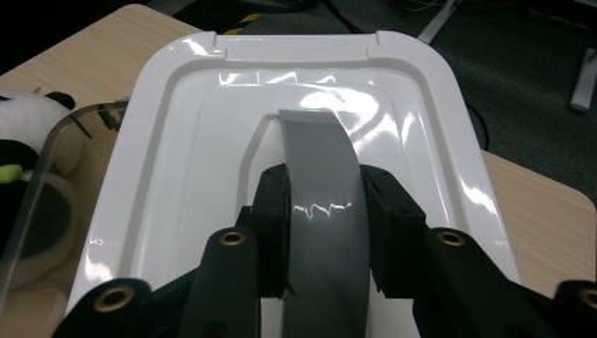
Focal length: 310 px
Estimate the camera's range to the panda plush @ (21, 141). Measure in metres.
approximately 0.286 m
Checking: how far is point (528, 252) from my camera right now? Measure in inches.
approximately 13.2 in
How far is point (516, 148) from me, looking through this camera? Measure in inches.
approximately 48.7 in
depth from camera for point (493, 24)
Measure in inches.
approximately 67.4 in
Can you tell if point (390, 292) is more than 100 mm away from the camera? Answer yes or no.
no
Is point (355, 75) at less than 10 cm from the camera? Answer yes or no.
no
